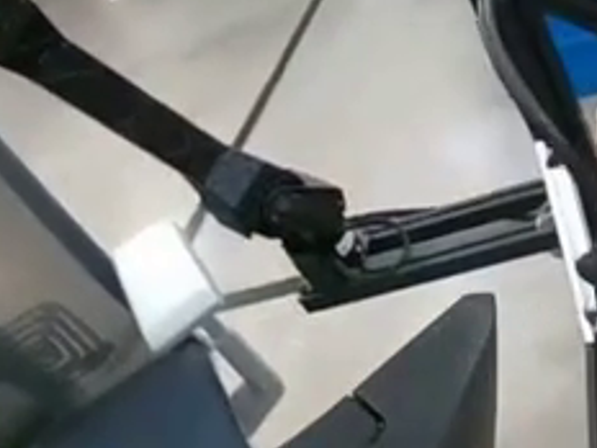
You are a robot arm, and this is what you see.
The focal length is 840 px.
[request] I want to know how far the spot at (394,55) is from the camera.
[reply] Approx. 3.221 meters.
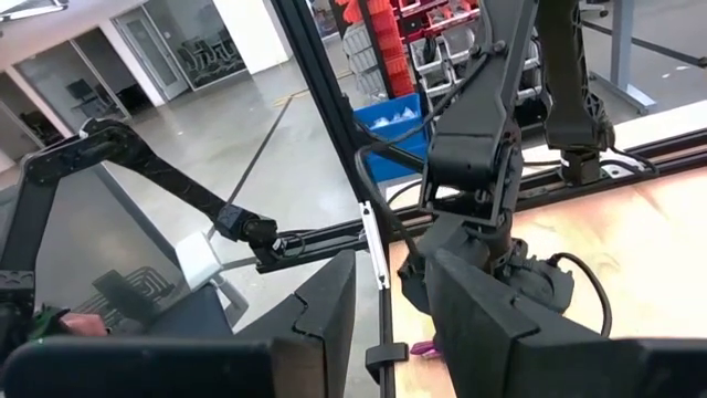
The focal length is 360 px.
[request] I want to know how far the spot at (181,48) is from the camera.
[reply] Approx. 5.986 meters.
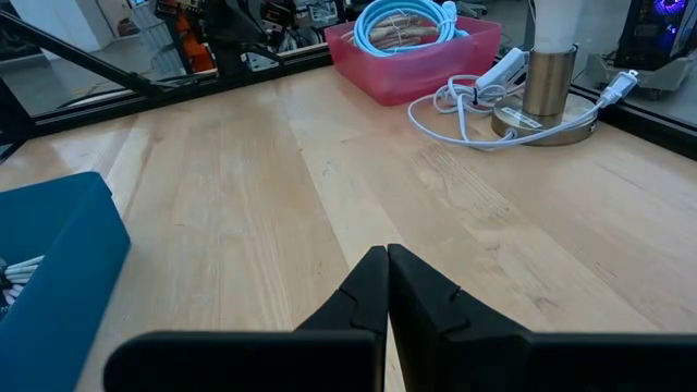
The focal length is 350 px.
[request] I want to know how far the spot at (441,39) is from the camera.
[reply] Approx. 0.472 meters.
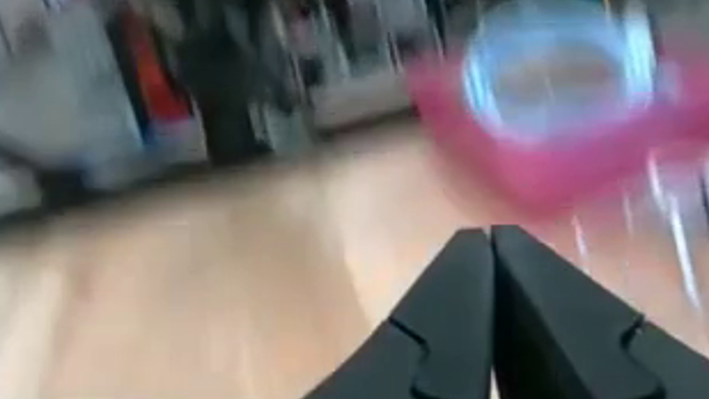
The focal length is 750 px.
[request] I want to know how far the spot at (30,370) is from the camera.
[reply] Approx. 0.481 meters.
